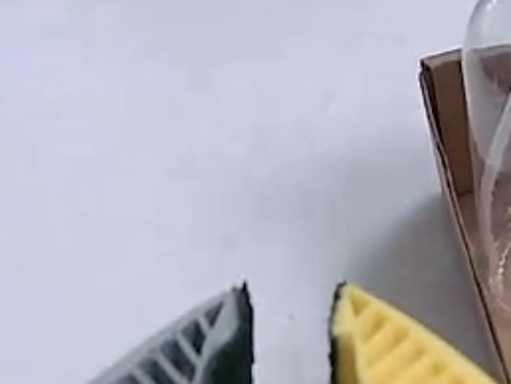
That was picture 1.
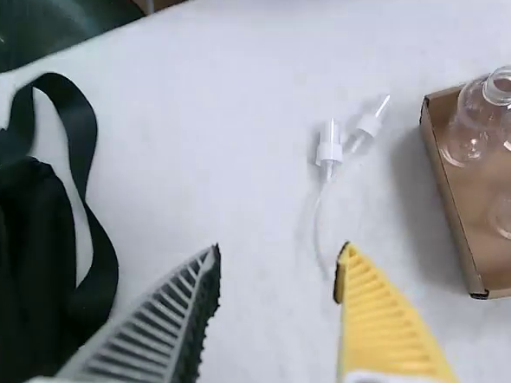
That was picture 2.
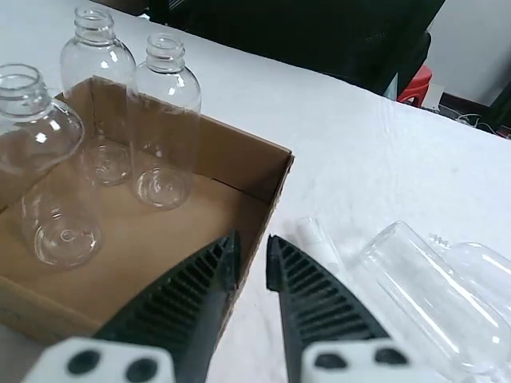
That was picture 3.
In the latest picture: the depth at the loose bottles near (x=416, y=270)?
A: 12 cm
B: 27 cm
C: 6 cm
B
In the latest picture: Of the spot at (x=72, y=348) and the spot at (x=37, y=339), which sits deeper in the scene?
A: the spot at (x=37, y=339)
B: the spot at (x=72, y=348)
A
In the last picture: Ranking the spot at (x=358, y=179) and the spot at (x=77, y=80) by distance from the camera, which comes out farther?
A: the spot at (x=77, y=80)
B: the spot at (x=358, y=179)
B
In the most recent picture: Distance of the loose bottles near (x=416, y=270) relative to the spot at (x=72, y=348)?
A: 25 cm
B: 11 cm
A
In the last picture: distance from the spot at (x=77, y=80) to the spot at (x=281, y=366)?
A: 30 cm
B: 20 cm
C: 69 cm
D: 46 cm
B
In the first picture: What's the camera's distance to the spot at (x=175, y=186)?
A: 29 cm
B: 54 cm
A
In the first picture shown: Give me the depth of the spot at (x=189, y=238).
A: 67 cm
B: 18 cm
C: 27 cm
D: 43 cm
C
